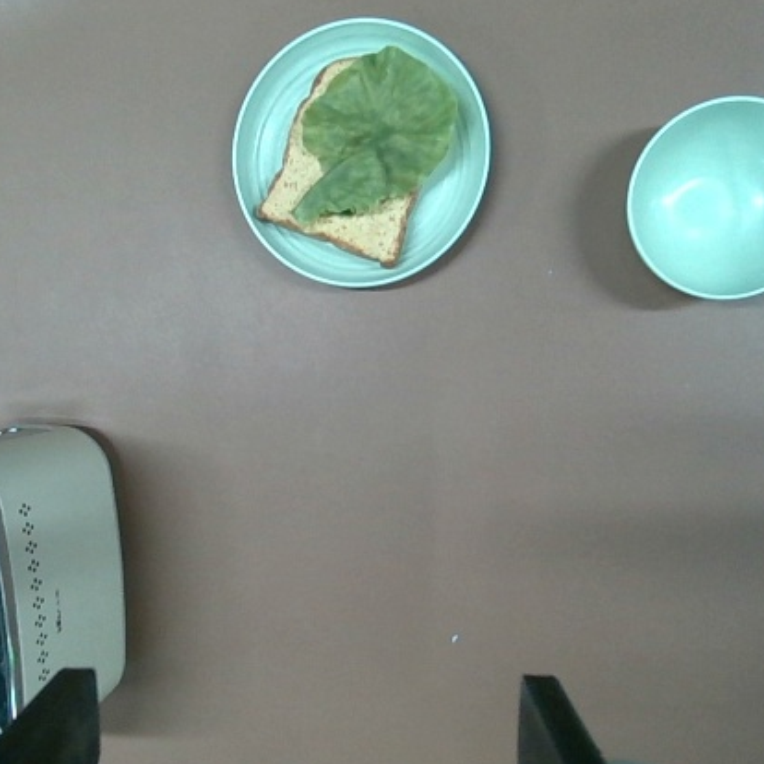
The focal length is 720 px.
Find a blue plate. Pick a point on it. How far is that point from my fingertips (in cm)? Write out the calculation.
Where the fingertips would meet: pixel (309, 714), depth ≈ 16.4 cm
Blue plate: pixel (453, 191), depth ≈ 55.0 cm
Forward = object depth − fingertip depth = 55.0 − 16.4 = 38.6 cm
Right of the fingertips ≈ 8.6 cm
Down from the fingertips ≈ -25.7 cm
Total distance = √(forward² + right² + down²) = √(38.6² + 8.6² + (-25.7)²) = 47.2 cm
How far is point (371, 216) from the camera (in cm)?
54.8
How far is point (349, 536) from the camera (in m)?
0.60
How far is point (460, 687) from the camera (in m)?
0.61
